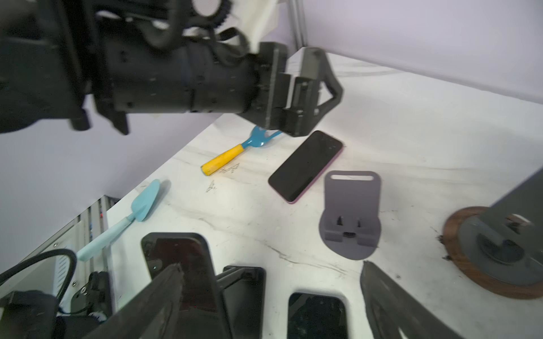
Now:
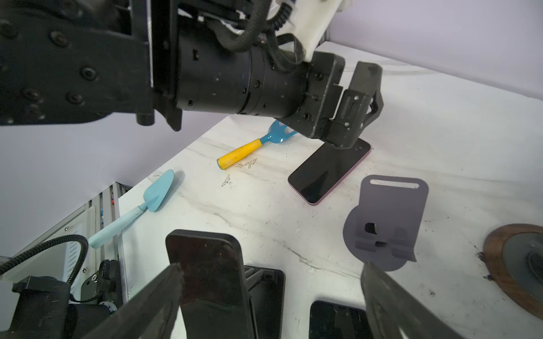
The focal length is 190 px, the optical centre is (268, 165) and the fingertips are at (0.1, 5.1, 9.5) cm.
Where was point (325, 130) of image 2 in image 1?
[281, 120]
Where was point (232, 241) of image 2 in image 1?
[198, 239]
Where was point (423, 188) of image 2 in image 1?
[376, 180]
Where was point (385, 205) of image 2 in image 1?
[346, 198]
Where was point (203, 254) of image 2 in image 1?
[174, 254]
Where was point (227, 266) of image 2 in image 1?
[197, 264]
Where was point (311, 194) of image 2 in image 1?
[288, 193]
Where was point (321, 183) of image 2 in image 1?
[298, 182]
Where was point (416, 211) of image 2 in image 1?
[373, 201]
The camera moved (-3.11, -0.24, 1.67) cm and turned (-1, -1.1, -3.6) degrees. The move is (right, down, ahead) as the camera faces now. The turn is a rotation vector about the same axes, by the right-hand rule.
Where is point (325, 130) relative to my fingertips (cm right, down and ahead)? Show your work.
Same point in image 1: (281, 120)
Lens distortion: small
Without the rotation = (281, 120) rotated by (1, 1.1, 3.6) degrees = (288, 117)
Disparity in x = 288 − 325 = -37 px
Pixels from centre = 288 − 268 = 20 px
Depth = (focal length × move right − pixels from centre × move ahead) ÷ disparity = (190 × (-3.11) − 20 × 1.67) ÷ (-37) = (-590.9 − 33.4) ÷ (-37) = -624.3 ÷ (-37) = 16.9 cm
Right of the camera ≈ 5.1 cm
Down from the camera ≈ -2.9 cm
Offset = (right, down, depth) − fingertips = (5.1, -2.9, 16.9) − (0.1, 5.1, 9.5) = (5.0, -8.0, 7.4) cm
Would the fingertips close on that exact spot? no
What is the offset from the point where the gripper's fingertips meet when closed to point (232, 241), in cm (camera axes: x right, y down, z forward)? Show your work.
Same point in image 1: (198, 239)
Lens distortion: small
Without the rotation = (198, 239) rotated by (1, 1.1, 3.6) degrees = (198, 230)
Disparity in x = 198 − 232 = -34 px
Pixels from centre = 198 − 268 = -70 px
Depth = (focal length × move right − pixels from centre × move ahead) ÷ disparity = (190 × (-3.11) − (-70) × 1.67) ÷ (-34) = (-590.9 − (-116.9)) ÷ (-34) = -474 ÷ (-34) = 13.9 cm
Right of the camera ≈ -2.6 cm
Down from the camera ≈ 5.2 cm
Offset = (right, down, depth) − fingertips = (-2.6, 5.2, 13.9) − (0.1, 5.1, 9.5) = (-2.7, 0.1, 4.4) cm
Would the fingertips close on that exact spot? no
